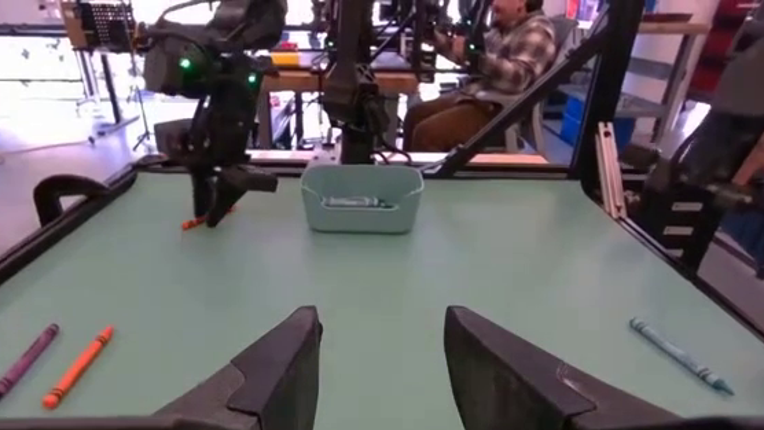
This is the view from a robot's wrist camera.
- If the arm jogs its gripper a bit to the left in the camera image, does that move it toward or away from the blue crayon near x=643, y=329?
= away from
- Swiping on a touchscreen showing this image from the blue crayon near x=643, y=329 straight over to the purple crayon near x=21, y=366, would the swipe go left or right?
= left
